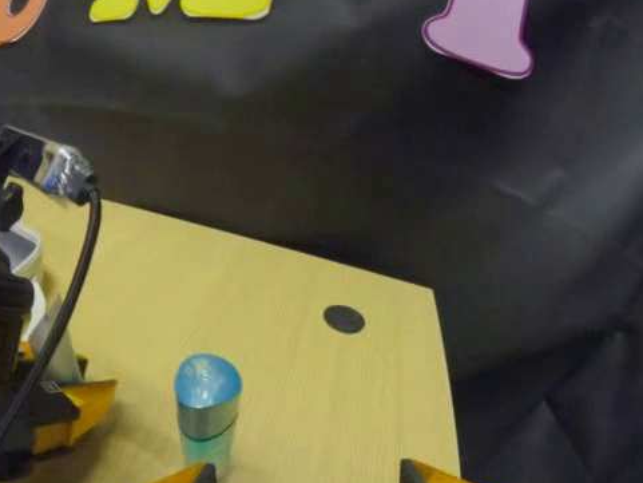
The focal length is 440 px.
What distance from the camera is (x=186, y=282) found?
1.886ft

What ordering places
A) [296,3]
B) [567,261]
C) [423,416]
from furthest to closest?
1. [567,261]
2. [296,3]
3. [423,416]

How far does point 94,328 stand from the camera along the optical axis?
1.496 ft

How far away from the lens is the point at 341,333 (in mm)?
543

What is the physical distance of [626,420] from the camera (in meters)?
0.63

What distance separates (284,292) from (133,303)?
0.21m

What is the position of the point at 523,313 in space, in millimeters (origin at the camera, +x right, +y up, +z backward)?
(373, -136, -739)

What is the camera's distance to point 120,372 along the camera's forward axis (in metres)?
0.41

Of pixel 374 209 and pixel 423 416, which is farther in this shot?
pixel 374 209

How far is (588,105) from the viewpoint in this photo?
21.94 inches

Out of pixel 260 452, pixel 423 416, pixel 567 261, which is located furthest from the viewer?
pixel 567 261

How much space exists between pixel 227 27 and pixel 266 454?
2.063 ft

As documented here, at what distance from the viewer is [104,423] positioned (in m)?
0.34

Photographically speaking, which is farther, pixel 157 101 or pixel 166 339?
pixel 157 101

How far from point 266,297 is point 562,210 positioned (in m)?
0.49

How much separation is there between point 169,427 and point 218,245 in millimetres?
380

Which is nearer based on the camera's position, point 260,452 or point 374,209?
point 260,452

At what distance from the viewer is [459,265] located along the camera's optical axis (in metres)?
0.71

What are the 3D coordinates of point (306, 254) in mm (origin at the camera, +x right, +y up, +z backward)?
(-24, -24, -742)

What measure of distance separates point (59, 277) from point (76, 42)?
0.48 m

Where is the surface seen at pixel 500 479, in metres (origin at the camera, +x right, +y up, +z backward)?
(0.484, -0.671, -0.913)

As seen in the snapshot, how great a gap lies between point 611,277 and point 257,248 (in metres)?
0.64

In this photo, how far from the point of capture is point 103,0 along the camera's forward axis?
1.899 feet
